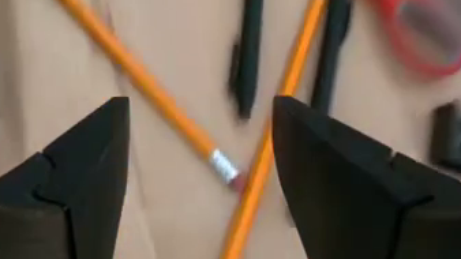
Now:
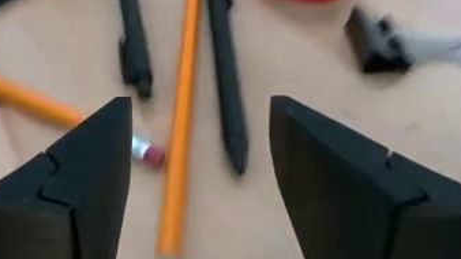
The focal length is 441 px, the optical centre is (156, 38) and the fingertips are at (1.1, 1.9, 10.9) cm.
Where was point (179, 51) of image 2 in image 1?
[285, 70]
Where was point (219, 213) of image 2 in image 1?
[272, 245]
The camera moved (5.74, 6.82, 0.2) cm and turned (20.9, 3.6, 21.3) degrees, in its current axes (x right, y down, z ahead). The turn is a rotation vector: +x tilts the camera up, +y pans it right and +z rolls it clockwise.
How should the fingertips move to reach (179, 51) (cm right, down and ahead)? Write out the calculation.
Same point in image 1: (285, 70)
Lens distortion: small
With the camera's turn undone = (285, 70) rotated by (-20.9, -3.6, -21.3) degrees = (298, 188)
Shift in y = 188 - 51 = 137 px
Pixels from centre = 188 - 38 = 150 px
Depth = (focal length * move down - pixels from centre * move ahead) / shift = (441 * 6.82 - 150 * 0.2) / 137 = (3007.62 - 30) / 137 = 2977.62 / 137 = 21.7 cm
Right of the camera = (x - centre x) * depth / focal length = (179 - 156) * 21.7 / 441 = 1.1 cm
Down from the camera = (y - centre y) * depth / focal length = (51 - 38) * 21.7 / 441 = 0.6 cm
From the fingertips = (right, down, depth) - fingertips = (1.1, 0.6, 21.7) - (1.1, 1.9, 10.9) = (0.0, -1.3, 10.8) cm
Would closing now pinch that exact spot? no
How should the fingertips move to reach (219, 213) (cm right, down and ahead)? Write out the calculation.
Same point in image 1: (272, 245)
Lens distortion: small
With the camera's turn undone = (272, 245) rotated by (-20.9, -3.6, -21.3) degrees = (387, 407)
Shift in y = 407 - 213 = 194 px
Pixels from centre = 407 - 38 = 369 px
Depth = (focal length * move down - pixels from centre * move ahead) / shift = (441 * 6.82 - 369 * 0.2) / 194 = (3007.62 - 73.8) / 194 = 2933.82 / 194 = 15.1 cm
Right of the camera = (x - centre x) * depth / focal length = (219 - 156) * 15.1 / 441 = 2.2 cm
Down from the camera = (y - centre y) * depth / focal length = (213 - 38) * 15.1 / 441 = 6.0 cm
From the fingertips = (right, down, depth) - fingertips = (2.2, 6.0, 15.1) - (1.1, 1.9, 10.9) = (1.1, 4.1, 4.2) cm
Would closing now pinch that exact spot? no
